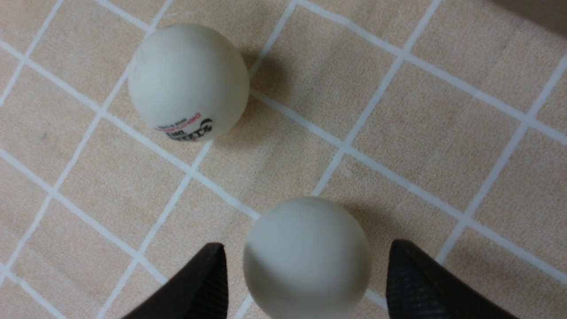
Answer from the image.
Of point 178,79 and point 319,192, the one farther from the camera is point 319,192.
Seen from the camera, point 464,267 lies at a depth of 5.3 inches.
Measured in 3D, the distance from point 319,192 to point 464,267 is 2.2 inches.
